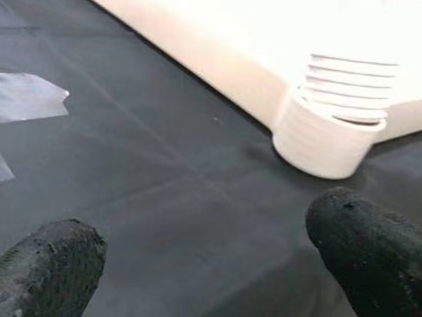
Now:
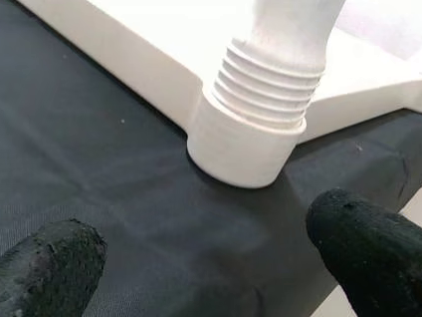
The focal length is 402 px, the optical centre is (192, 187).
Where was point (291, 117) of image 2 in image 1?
[372, 115]
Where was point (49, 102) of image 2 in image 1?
[153, 101]
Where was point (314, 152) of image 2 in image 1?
[389, 151]
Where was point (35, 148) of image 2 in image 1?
[148, 137]
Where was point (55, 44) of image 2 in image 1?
[151, 53]
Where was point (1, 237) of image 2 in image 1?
[134, 203]
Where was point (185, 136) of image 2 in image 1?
[271, 135]
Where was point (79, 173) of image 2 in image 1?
[185, 159]
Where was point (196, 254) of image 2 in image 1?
[288, 229]
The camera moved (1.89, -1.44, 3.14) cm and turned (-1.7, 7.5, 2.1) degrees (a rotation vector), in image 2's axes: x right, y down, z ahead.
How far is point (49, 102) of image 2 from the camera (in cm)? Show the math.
Same point in image 1: (153, 101)
Lens distortion: small
Without the rotation = (153, 101) rotated by (1.7, -7.5, -2.1) degrees = (95, 89)
Parallax in x = 95 - 49 = 46 px
Pixels from centre = 95 - 192 = -97 px
Depth = (focal length * move right - pixels from centre * move ahead) / parallax = (402 * 1.89 - (-97) * 3.14) / 46 = (759.78 - (-304.58)) / 46 = 1064.36 / 46 = 23.1 cm
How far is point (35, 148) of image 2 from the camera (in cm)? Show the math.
Same point in image 1: (148, 137)
Lens distortion: small
Without the rotation = (148, 137) rotated by (1.7, -7.5, -2.1) degrees = (91, 126)
Parallax in x = 91 - 35 = 56 px
Pixels from centre = 91 - 192 = -101 px
Depth = (focal length * move right - pixels from centre * move ahead) / parallax = (402 * 1.89 - (-101) * 3.14) / 56 = (759.78 - (-317.14)) / 56 = 1076.92 / 56 = 19.2 cm
